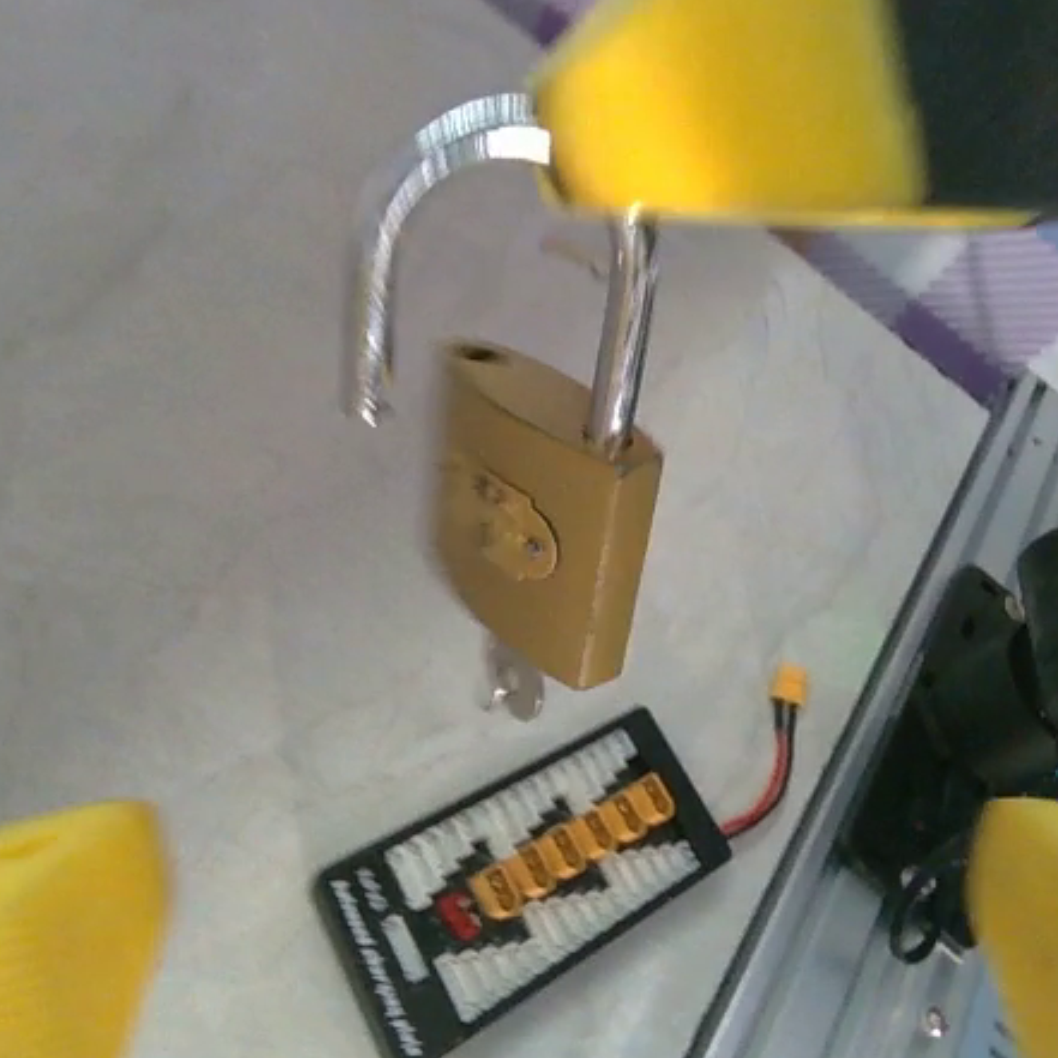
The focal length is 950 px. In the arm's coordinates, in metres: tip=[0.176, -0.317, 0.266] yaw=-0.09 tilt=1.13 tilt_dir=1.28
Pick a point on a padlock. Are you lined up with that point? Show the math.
Padlock: at (545, 476)
Where the gripper would land if lowered vertically: below the image
Offset right in the image ≈ 0.000 m
Offset up in the image ≈ 0.053 m
Image right, in the arm's axes = (cos(yaw), sin(yaw)) = (cos(-0.09), sin(-0.09)) = (0.996, -0.090)
Image up, in the arm's axes = (-sin(yaw), cos(yaw)) = (0.090, 0.996)
Move = offset right * image right + offset up * image up = 0.000 * (0.996, -0.090) + 0.053 * (0.090, 0.996) = (0.005, 0.053) m
Target = tip + move = (0.176, -0.317) + (0.005, 0.053) = (0.181, -0.264) m
Length of the move = sqrt(0.005^2 + 0.053^2) = 0.053 m
Lined up (within 0.02 m)? 0.053 >= 0.02, so no
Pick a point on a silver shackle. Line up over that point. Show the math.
Silver shackle: at (493, 128)
Where the gripper would land if lowered vertically: below the image
Offset right in the image ≈ -0.021 m
Offset up in the image ≈ 0.069 m
Image right, in the arm's axes = (cos(yaw), sin(yaw)) = (cos(-0.09), sin(-0.09)) = (0.996, -0.090)
Image up, in the arm's axes = (-sin(yaw), cos(yaw)) = (0.090, 0.996)
Move = offset right * image right + offset up * image up = -0.021 * (0.996, -0.090) + 0.069 * (0.090, 0.996) = (-0.015, 0.071) m
Target = tip + move = (0.176, -0.317) + (-0.015, 0.071) = (0.161, -0.246) m
Length of the move = sqrt((-0.015)^2 + 0.071^2) = 0.073 m
Already lined up (within 0.02 m)? 0.073 >= 0.02, so no
